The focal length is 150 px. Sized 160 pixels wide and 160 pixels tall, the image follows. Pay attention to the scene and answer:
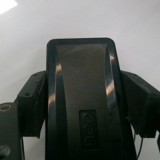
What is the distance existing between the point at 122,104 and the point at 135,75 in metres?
0.020

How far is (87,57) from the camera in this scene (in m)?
0.091

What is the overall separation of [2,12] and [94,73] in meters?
0.131

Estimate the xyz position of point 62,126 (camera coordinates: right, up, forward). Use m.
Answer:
(-0.009, -0.024, 0.074)

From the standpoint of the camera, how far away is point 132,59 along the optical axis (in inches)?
5.62

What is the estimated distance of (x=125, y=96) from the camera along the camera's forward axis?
8.6 cm

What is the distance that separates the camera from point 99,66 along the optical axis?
0.089 meters

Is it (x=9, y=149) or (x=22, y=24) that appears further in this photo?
(x=22, y=24)

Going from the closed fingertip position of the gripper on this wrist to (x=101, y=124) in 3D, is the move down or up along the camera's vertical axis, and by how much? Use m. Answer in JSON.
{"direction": "down", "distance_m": 0.021}

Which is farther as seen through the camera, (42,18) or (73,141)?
(42,18)

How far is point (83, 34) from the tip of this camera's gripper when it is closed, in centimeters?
6.2

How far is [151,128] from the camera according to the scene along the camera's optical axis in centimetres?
7.4

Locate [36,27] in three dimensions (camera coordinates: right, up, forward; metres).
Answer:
(-0.046, 0.055, 0.148)

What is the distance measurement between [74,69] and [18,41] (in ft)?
0.278

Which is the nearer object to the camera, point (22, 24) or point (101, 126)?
point (101, 126)

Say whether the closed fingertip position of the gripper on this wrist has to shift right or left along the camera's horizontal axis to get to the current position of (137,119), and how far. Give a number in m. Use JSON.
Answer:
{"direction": "right", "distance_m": 0.029}

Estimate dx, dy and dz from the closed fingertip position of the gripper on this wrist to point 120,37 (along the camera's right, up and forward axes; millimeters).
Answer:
(40, 45, 40)

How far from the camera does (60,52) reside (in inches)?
3.58

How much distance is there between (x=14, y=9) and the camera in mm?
152

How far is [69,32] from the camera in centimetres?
14.9

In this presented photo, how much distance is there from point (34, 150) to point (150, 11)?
7.18 inches

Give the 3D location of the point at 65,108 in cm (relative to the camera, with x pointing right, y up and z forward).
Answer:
(-0.8, -1.5, 7.8)

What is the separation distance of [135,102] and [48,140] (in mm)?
49

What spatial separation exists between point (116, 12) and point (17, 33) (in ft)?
0.362

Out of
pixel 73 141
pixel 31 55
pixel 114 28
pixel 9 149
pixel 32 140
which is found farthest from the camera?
pixel 114 28

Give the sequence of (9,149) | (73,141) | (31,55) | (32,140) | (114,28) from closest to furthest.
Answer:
(9,149)
(73,141)
(32,140)
(31,55)
(114,28)

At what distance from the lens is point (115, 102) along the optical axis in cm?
8.2
